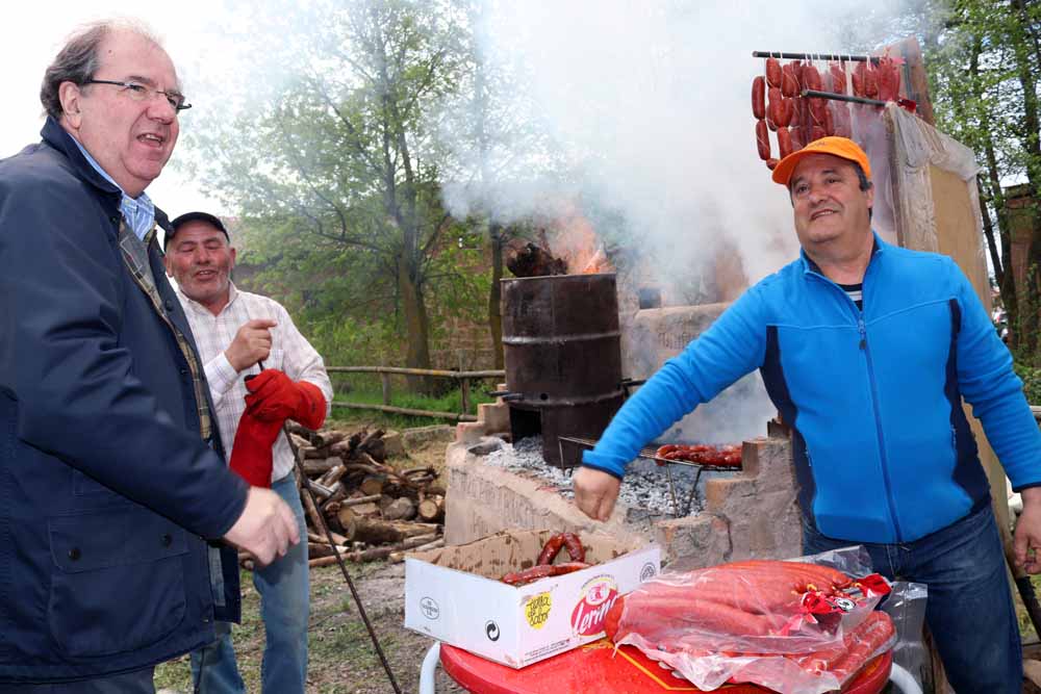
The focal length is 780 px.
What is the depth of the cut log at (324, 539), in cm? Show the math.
Edges: (307, 535), (346, 542)
Physical span ≈ 34.1 cm
Span in pixels = √((346 - 307)² + (542 - 535)²) = 40 px
Distance from the camera = focal length × physical span / span in pixels = 780 × 34.1 / 40 = 665.0 cm
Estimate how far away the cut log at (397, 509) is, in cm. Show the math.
Edges: (382, 510), (416, 510)
Physical span ≈ 32.7 cm
Span in pixels = 416 - 382 = 34 px
Distance from the camera = focal length × physical span / span in pixels = 780 × 32.7 / 34 = 750.2 cm
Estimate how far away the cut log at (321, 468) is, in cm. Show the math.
Edges: (304, 468), (341, 463)
Physical span ≈ 39.4 cm
Span in pixels = √((341 - 304)² + (468 - 463)²) = 37 px
Distance from the camera = focal length × physical span / span in pixels = 780 × 39.4 / 37 = 830.6 cm
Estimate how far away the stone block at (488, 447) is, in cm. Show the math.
Edges: (470, 452), (500, 438)
Physical span ≈ 28.2 cm
Span in pixels = √((500 - 470)² + (452 - 438)²) = 33 px
Distance from the camera = focal length × physical span / span in pixels = 780 × 28.2 / 33 = 666.5 cm
